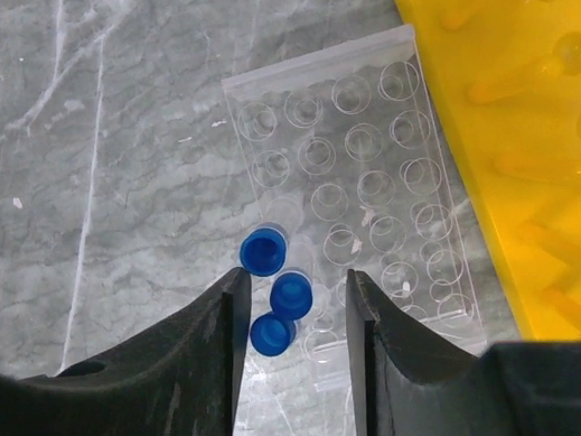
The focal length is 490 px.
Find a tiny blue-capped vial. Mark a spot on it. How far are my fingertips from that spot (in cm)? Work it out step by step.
Where the fingertips would meet: pixel (297, 283), depth ≈ 14.9 cm
Tiny blue-capped vial: pixel (273, 333), depth ≈ 14.4 cm
Forward = object depth - fingertip depth = 14.4 - 14.9 = -0.5 cm
Right of the fingertips ≈ -0.7 cm
Down from the fingertips ≈ 1.4 cm
Straight-line distance = √(forward² + right² + down²) = √((-0.5)² + (-0.7)² + 1.4²) = 1.6 cm
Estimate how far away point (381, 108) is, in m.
0.215
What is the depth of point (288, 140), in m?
0.219
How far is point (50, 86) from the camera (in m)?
0.218
